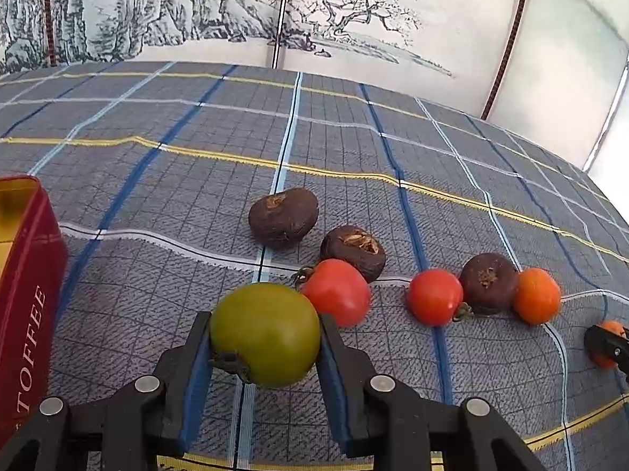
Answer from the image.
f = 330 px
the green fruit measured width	3 cm
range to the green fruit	10 cm
